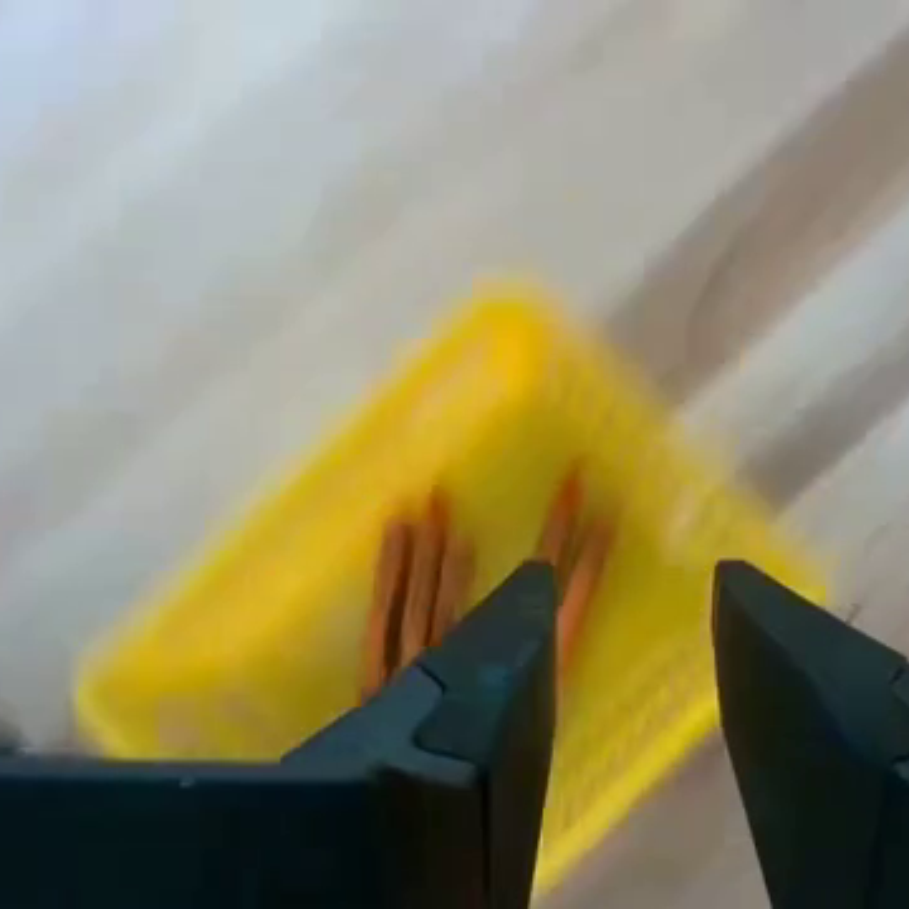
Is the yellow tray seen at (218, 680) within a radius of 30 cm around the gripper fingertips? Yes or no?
Yes
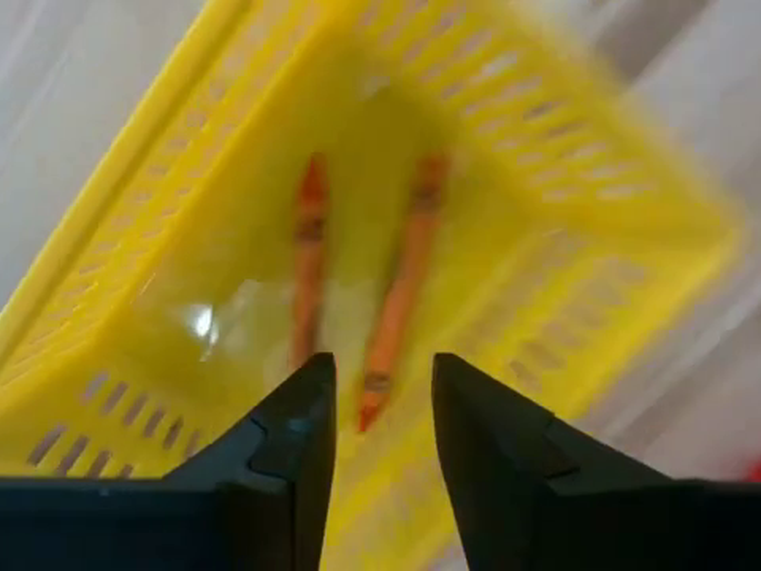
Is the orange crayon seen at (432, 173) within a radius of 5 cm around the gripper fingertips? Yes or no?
No
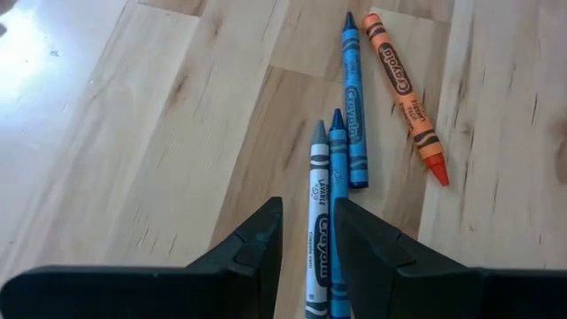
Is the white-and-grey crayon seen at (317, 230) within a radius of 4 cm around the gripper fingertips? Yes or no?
Yes
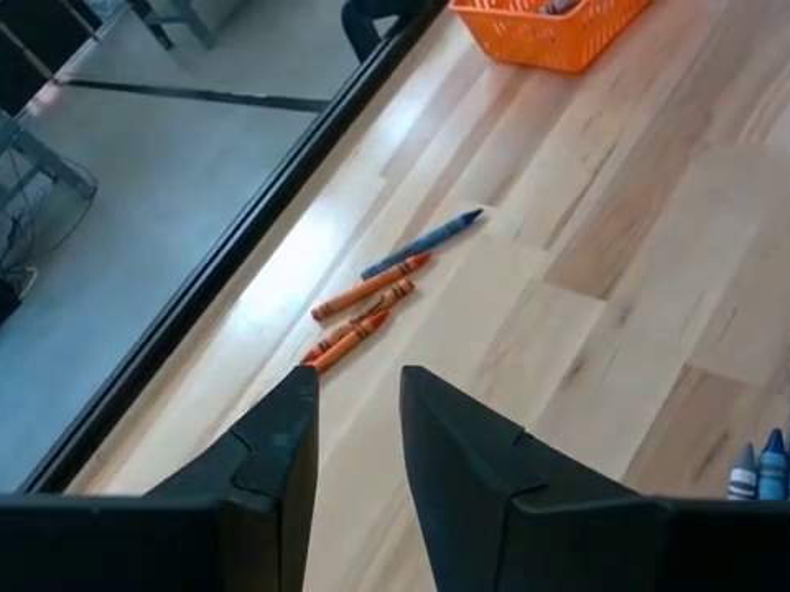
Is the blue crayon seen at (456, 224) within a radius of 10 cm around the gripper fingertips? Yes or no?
No
